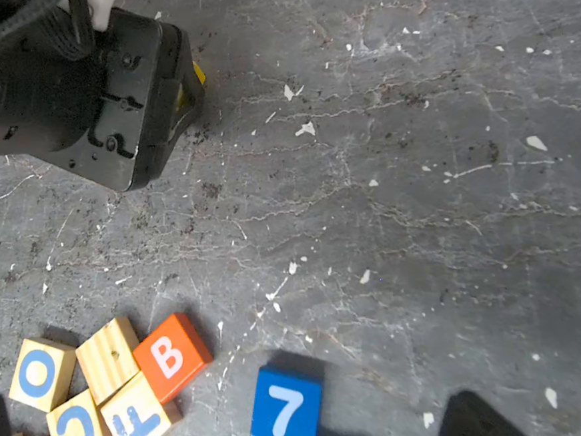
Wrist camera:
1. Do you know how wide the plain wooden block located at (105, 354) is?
I'd estimate 34 mm.
